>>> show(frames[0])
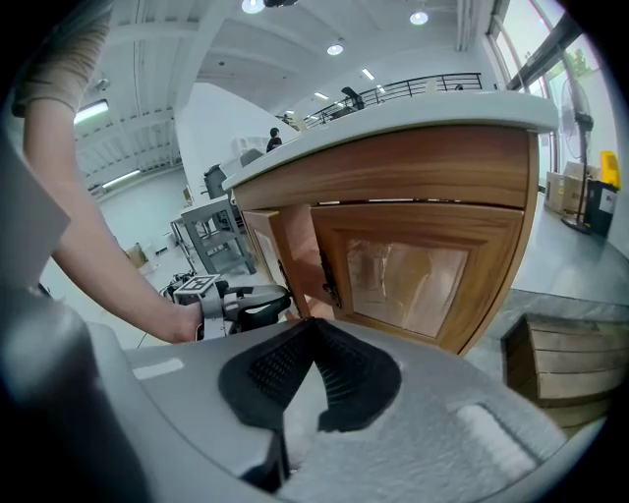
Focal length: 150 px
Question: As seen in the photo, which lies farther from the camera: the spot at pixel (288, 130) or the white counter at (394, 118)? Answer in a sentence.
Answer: The spot at pixel (288, 130) is more distant.

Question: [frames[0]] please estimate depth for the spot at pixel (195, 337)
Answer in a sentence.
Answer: The depth is 0.154 metres.

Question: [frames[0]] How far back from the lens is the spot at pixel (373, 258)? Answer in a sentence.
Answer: The camera is 0.215 metres from the spot at pixel (373, 258).

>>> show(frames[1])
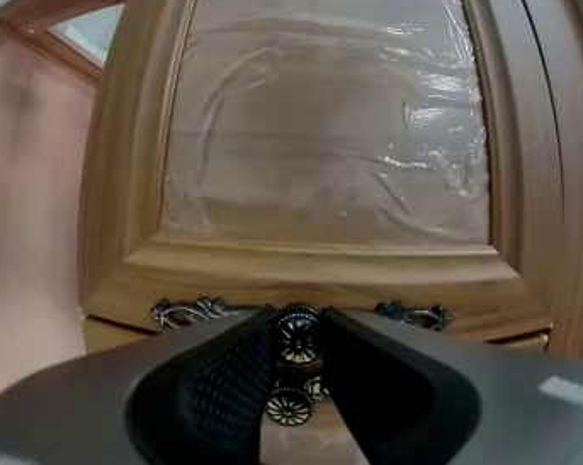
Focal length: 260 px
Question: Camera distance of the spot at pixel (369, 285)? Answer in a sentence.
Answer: It's 0.127 metres away.

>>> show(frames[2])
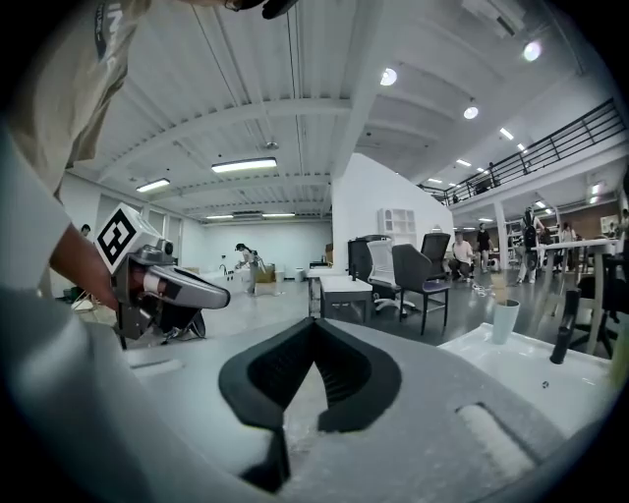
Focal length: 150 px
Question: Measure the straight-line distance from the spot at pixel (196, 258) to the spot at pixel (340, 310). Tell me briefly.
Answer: Somewhere around 5.489 metres.

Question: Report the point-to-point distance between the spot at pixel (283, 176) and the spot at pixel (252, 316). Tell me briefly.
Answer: approx 2.825 metres

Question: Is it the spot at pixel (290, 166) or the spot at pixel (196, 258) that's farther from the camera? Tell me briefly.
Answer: Farther: the spot at pixel (196, 258)

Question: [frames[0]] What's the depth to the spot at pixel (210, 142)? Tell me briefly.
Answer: Maybe 2.285 metres.

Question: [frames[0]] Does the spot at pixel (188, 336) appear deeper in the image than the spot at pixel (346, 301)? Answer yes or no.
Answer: no

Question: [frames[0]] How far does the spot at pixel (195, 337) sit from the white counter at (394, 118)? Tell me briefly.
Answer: 0.341 metres or so.

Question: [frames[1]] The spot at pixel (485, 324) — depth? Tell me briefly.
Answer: 0.124 metres.

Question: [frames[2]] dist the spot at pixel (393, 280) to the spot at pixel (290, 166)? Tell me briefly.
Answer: Somewhere around 2.687 metres.

